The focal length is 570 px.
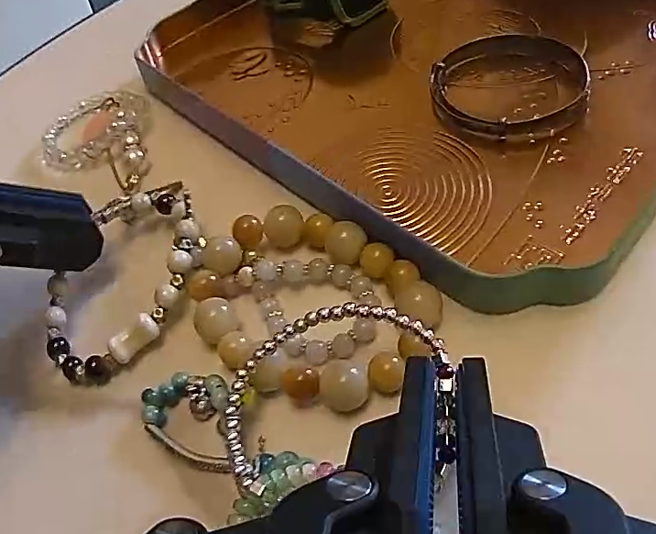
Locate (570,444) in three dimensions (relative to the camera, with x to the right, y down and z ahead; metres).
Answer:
(0.056, 0.043, 0.120)

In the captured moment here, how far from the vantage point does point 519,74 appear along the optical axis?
0.209 metres

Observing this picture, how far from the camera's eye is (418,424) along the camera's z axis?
9.6 cm

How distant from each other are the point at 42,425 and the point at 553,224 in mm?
172

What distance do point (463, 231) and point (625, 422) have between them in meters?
0.075

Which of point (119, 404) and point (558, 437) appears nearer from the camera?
point (558, 437)

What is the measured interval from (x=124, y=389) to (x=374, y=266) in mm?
84

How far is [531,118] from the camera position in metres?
0.182

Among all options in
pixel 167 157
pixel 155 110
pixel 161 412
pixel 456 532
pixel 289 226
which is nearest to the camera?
pixel 456 532

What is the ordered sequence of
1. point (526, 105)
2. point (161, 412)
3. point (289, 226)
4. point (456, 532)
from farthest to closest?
1. point (526, 105)
2. point (289, 226)
3. point (161, 412)
4. point (456, 532)

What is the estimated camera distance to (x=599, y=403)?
12.4cm

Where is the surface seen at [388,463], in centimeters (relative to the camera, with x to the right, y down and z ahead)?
(0.9, 3.2, 8.8)

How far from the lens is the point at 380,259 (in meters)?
0.159

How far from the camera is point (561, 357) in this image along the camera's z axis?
0.442ft

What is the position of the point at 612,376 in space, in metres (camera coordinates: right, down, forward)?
(0.070, 0.029, 0.127)

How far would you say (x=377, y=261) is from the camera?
0.522 ft

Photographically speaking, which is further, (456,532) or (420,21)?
(420,21)

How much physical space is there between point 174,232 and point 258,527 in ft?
0.432

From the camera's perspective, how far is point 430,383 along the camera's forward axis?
0.361 ft

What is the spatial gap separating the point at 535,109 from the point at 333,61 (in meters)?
0.096

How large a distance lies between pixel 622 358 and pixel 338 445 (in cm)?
7.6

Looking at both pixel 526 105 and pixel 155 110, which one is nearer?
pixel 526 105

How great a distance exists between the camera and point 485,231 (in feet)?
0.540
